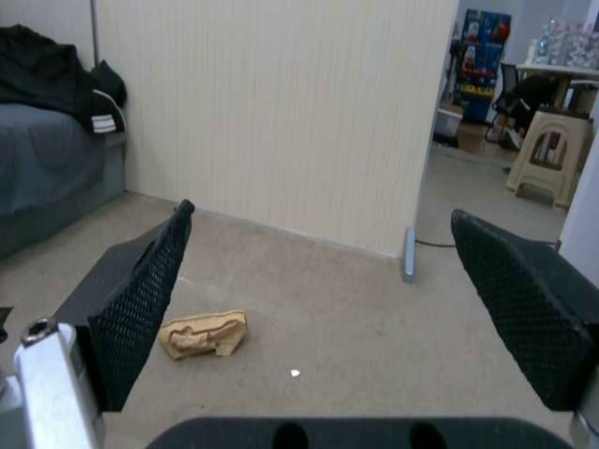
closest between the carpet at (x=294, y=373) and point (x=212, y=22) = carpet at (x=294, y=373)
farther target (point (x=534, y=221), point (x=35, y=188)) = point (x=534, y=221)
point (x=367, y=244) z-depth (cm) = 119.1
depth difference (point (x=296, y=174) farther than point (x=438, y=67)) (cm) = 16.8
